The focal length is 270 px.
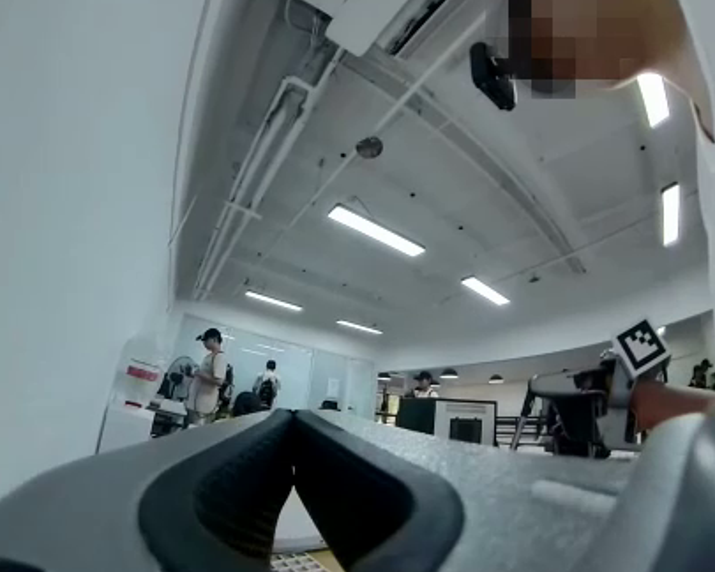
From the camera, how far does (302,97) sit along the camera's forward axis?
156.4 centimetres

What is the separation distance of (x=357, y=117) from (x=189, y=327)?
4688 mm

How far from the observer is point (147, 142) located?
638 mm

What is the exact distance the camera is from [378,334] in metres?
6.22

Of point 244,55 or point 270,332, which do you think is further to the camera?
point 270,332

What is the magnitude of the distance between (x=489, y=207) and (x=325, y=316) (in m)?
4.10

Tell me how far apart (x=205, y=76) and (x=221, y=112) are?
1.05 meters

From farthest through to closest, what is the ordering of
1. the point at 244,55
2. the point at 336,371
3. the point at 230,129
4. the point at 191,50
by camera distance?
the point at 336,371 → the point at 230,129 → the point at 244,55 → the point at 191,50

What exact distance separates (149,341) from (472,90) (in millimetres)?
3179

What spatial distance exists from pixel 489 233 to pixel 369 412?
4.21 meters

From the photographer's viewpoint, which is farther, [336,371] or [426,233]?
[336,371]

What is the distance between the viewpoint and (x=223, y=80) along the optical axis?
1477 millimetres

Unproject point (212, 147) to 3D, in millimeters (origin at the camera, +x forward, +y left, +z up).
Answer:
(2305, 1449, 1473)

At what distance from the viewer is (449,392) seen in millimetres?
6055

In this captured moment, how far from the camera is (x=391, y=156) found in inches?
113.84

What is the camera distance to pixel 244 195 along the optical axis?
2407 mm

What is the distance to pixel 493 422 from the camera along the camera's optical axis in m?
1.36

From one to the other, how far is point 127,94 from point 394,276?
5249mm

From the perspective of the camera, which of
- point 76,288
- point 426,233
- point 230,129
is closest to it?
point 76,288

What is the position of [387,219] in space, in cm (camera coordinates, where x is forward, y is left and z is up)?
(395.3, -46.0, 97.5)

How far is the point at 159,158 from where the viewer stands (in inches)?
32.79

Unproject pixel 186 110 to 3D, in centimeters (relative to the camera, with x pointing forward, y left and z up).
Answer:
(85.2, 69.1, 76.5)

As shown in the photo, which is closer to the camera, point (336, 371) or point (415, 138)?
point (415, 138)
